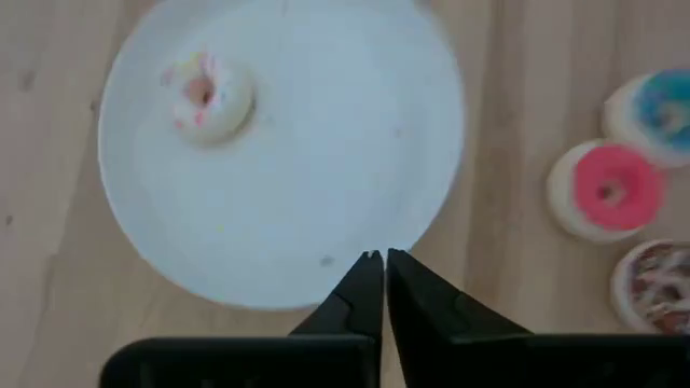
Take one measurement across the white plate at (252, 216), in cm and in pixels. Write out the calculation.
Actual span ≈ 19.2 cm
Opposite edges: (99, 154), (459, 154)
Span in the image = 459 - 99 = 360 px
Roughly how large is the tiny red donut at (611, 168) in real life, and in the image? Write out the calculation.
Actual span ≈ 4.1 cm
Opposite edges: (618, 144), (618, 230)
Span in the image = 230 - 144 = 86 px
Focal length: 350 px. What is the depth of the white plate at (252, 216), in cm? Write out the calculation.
Depth = focal length × actual span / span in the image = 350 × 19.2 / 360 = 18.7 cm
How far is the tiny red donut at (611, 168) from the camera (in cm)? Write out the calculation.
Depth = focal length × actual span / span in the image = 350 × 4.1 / 86 = 16.7 cm
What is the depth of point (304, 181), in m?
0.192
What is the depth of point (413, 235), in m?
0.173
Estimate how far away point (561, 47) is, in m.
0.194
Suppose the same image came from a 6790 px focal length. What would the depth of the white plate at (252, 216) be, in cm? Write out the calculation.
Depth = focal length × actual span / span in the image = 6790 × 19.2 / 360 = 362.1 cm
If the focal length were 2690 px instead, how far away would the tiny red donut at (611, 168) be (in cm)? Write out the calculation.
Depth = focal length × actual span / span in the image = 2690 × 4.1 / 86 = 128.2 cm
